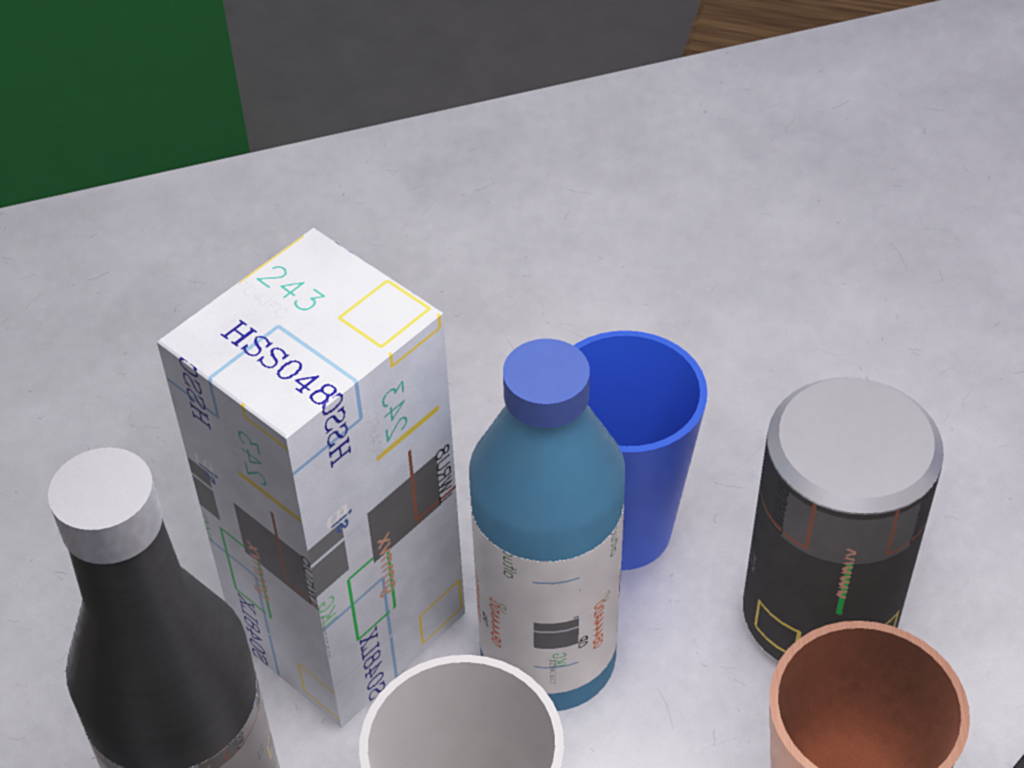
Say the depth of the box near (324, 467). Measure in centimetres. Format: JSON
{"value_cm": 58.7}
I'm wondering how far the can near (839, 509) is from the bottle near (150, 632). Measure in centimetres. Format: JSON
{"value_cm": 25.3}
need distance the spot at pixel (84, 147) to the box near (324, 467)
Measure in centimetres. Format: JSON
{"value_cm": 140.6}
So is the spot at pixel (84, 147) further from the camera than 400 cm, would you say? Format: JSON
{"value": false}
How far back from the lens is the can near (839, 509) in centimetres? Format: JSON
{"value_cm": 62.5}
Are the camera and the spot at pixel (562, 675) more than 30 cm apart? Format: JSON
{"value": true}
Estimate the distance from the camera to the bottle near (150, 632). Measure in centimetres. Format: JSON
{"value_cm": 52.7}
Judging from the image, how far is the spot at pixel (359, 538) from the spot at pixel (273, 751) in centimetres? Format: JSON
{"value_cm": 8.3}
